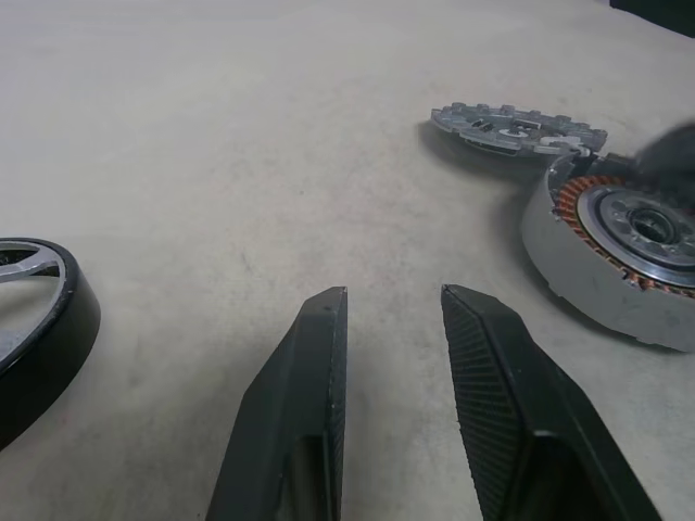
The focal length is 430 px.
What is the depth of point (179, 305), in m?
0.14
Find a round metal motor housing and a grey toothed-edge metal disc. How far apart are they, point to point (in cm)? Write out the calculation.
Round metal motor housing: at (653, 314), depth ≈ 14.2 cm
Grey toothed-edge metal disc: at (483, 129), depth ≈ 22.7 cm
Offset in the image plane ≈ 9.3 cm
Depth offset = 22.7 - 14.2 = 8.5 cm
Total distance = √(offset in the image plane² + depth offset²) = √(9.3² + 8.5²) = 12.6 cm
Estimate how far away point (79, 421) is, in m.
0.11
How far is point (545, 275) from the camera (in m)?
0.17
